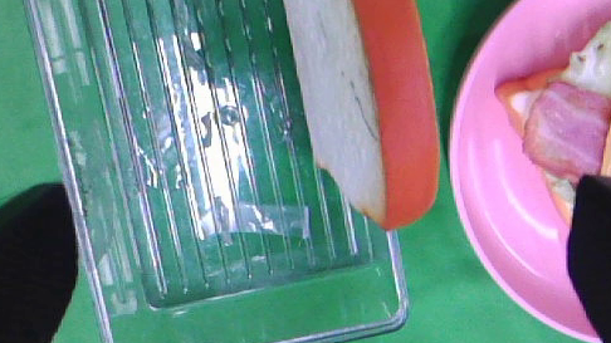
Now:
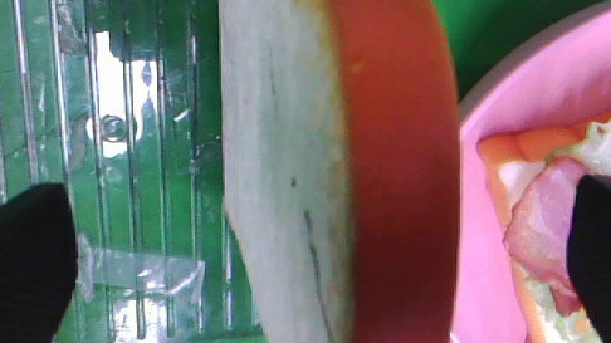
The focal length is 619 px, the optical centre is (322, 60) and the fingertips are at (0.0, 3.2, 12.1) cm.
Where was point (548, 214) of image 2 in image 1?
[553, 125]
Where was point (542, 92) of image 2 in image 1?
[536, 43]
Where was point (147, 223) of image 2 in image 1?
[262, 182]
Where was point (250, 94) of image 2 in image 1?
[315, 55]
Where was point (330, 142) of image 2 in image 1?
[351, 28]
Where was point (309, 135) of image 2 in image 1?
[343, 36]
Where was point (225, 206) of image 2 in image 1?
[315, 160]
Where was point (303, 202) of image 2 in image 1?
[348, 79]
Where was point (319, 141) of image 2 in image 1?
[347, 33]
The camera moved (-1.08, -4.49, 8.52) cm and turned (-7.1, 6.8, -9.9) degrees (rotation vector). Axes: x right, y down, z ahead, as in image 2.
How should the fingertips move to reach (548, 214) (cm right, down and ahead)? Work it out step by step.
Same point in image 1: (553, 125)
Lens distortion: small
With the camera's turn undone = (553, 125) rotated by (7.1, -6.8, 9.9) degrees = (464, 78)
Parallax in y = 78 - 214 = -136 px
Pixels from centre = 78 - 60 = 18 px
Depth = (focal length × move down - pixels from centre × move ahead) / parallax = (619 × (-4.49) - 18 × 8.52) / (-136) = (-2779.31 - 153.36) / (-136) = -2932.67 / (-136) = 21.6 cm
Right of the camera = (x - centre x) × depth / focal length = (548 - 322) × 21.6 / 619 = 7.9 cm
Down from the camera = (y - centre y) × depth / focal length = (214 - 60) × 21.6 / 619 = 5.4 cm
From the fingertips = (right, down, depth) - fingertips = (7.9, 5.4, 21.6) - (0.0, 3.2, 12.1) = (7.9, 2.2, 9.5) cm
Between the fingers? no
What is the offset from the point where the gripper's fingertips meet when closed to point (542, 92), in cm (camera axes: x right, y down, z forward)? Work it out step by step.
Same point in image 1: (536, 43)
Lens distortion: small
With the camera's turn undone = (536, 43) rotated by (7.1, -6.8, 9.9) degrees = (464, -2)
Parallax in y = -2 - 92 = -94 px
Pixels from centre = -2 - 60 = -62 px
Depth = (focal length × move down - pixels from centre × move ahead) / parallax = (619 × (-4.49) - (-62) × 8.52) / (-94) = (-2779.31 - (-528.24)) / (-94) = -2251.07 / (-94) = 23.9 cm
Right of the camera = (x - centre x) × depth / focal length = (542 - 322) × 23.9 / 619 = 8.5 cm
Down from the camera = (y - centre y) × depth / focal length = (92 - 60) × 23.9 / 619 = 1.2 cm
From the fingertips = (right, down, depth) - fingertips = (8.5, 1.2, 23.9) - (0.0, 3.2, 12.1) = (8.5, -2.0, 11.8) cm
Between the fingers? no
